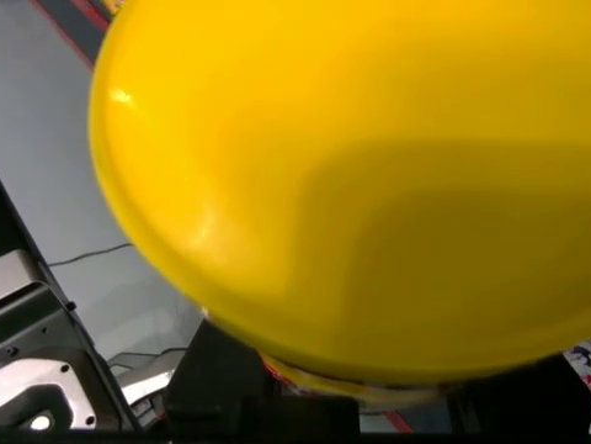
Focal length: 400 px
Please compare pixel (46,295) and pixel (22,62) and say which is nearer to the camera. pixel (46,295)
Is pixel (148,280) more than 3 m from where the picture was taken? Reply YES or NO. NO
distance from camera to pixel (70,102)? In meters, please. 1.65 m
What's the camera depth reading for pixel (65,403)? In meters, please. 0.43 m
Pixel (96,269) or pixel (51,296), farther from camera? pixel (96,269)
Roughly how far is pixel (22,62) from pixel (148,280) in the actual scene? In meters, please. 1.09 m
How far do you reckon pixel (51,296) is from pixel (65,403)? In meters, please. 0.12 m
